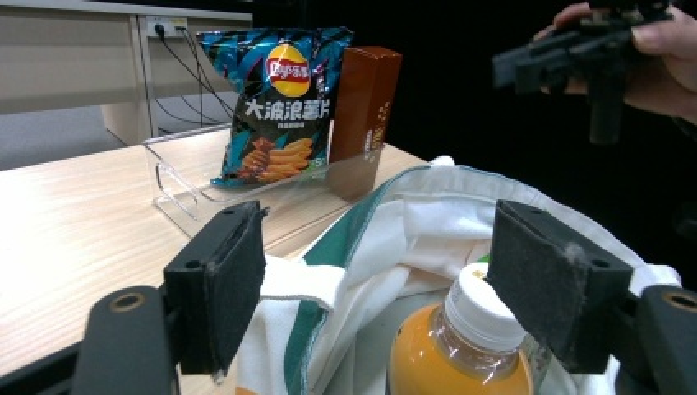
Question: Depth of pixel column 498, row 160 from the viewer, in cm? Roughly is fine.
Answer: 118 centimeters

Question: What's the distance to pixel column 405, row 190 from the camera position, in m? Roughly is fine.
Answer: 0.29 meters

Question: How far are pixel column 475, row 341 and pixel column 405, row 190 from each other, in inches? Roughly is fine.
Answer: 7 inches

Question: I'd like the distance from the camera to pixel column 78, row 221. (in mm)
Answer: 371 millimeters

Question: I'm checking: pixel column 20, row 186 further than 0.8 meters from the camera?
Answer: no

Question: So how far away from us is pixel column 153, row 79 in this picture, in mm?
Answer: 1562 millimeters

